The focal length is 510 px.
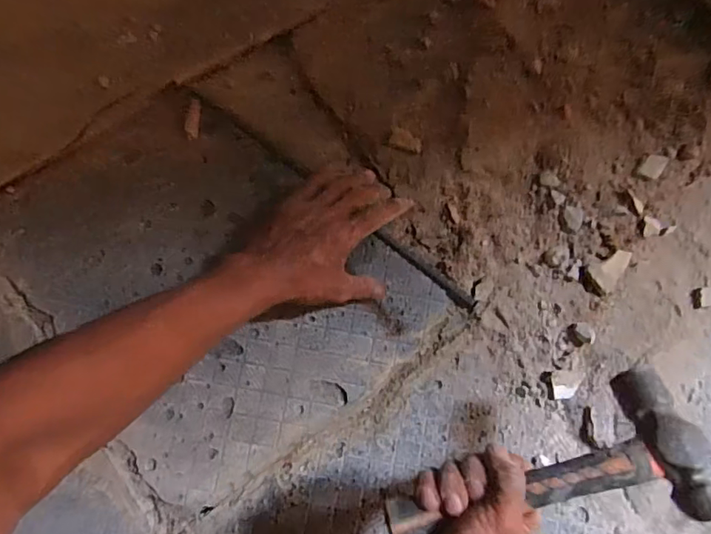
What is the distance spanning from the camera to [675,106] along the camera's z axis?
63.7 cm

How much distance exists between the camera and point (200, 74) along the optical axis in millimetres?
574

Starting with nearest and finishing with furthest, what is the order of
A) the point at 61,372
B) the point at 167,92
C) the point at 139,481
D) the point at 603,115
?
the point at 61,372 → the point at 139,481 → the point at 167,92 → the point at 603,115

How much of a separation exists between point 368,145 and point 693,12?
441mm

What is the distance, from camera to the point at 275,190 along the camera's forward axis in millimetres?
577

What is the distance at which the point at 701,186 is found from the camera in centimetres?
62.3

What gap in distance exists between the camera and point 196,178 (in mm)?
560

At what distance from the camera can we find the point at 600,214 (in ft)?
1.954

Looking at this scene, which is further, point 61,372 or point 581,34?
point 581,34

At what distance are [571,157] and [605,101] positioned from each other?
0.085 m

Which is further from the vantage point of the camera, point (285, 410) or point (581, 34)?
point (581, 34)

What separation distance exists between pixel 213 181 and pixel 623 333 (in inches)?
18.99

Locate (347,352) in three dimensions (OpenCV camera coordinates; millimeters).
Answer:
(-10, 92, 541)

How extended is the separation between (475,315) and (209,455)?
314mm

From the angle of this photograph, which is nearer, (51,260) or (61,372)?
(61,372)

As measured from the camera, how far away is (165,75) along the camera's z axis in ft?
1.864

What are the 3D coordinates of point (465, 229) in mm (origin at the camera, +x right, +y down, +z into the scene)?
(121, -40, 581)

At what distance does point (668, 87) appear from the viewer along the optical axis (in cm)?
64.3

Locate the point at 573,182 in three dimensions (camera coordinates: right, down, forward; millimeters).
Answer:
(247, -94, 603)

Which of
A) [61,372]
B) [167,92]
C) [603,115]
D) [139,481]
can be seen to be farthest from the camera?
[603,115]

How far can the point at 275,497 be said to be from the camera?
1.651ft

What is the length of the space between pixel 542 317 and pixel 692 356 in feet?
0.595

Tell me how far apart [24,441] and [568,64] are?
64.9cm
